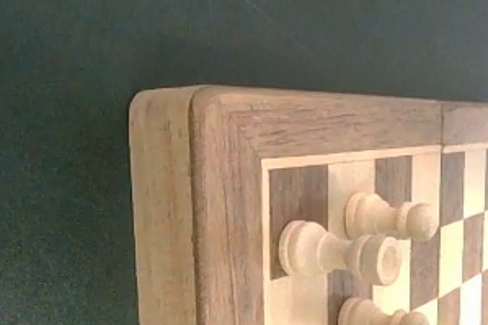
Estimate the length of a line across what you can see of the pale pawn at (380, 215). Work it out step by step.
Actual span ≈ 2.8 cm
Opposite edges: (345, 215), (436, 217)
Apparent span = √((436 - 345)² + (217 - 215)²) = 91 px
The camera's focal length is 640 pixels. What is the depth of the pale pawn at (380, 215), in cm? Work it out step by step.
Depth = focal length × actual span / apparent span = 640 × 2.8 / 91 = 19.7 cm
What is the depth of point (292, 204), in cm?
18.3
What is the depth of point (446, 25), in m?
0.32
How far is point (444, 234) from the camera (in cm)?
27.5
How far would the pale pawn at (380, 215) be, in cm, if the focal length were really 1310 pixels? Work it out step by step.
Depth = focal length × actual span / apparent span = 1310 × 2.8 / 91 = 40.3 cm
